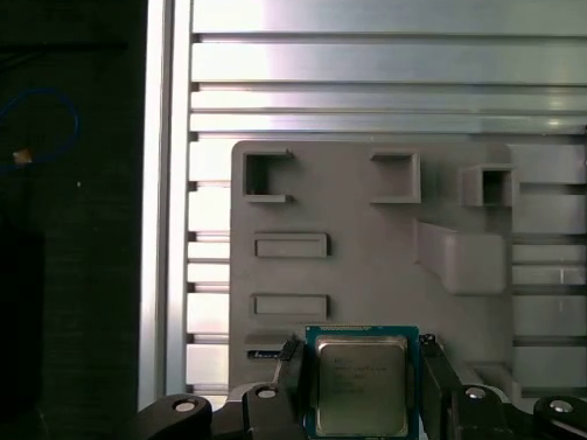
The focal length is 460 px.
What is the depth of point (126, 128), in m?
1.227
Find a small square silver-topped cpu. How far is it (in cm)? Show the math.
Pixel: (362, 370)
Edge pixels: (318, 386), (407, 386)
Size in pixels = 407 - 318 = 89 px
Real size: about 2.7 cm
Distance from the camera = focal length * real size / size in pixels = 460 * 2.7 / 89 = 14.0 cm
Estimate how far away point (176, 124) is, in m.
0.368
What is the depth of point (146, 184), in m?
0.366
